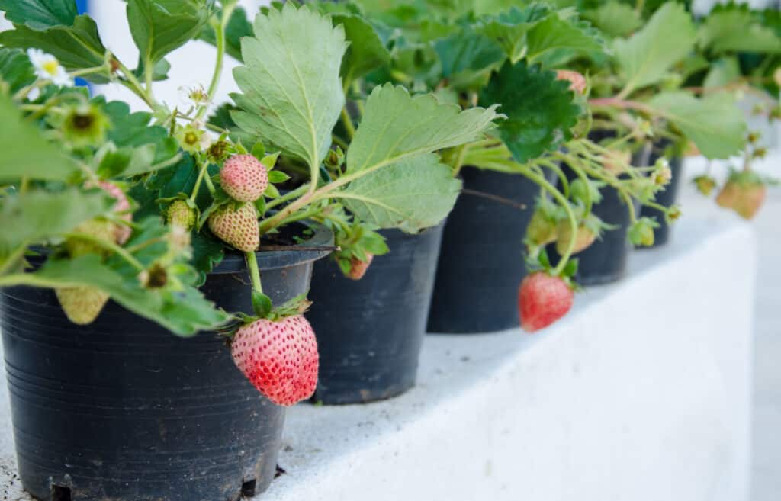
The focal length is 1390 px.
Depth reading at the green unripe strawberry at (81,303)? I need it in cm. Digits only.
50.3
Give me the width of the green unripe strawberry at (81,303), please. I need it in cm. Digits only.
1.7
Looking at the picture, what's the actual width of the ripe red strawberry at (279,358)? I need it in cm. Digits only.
3.3
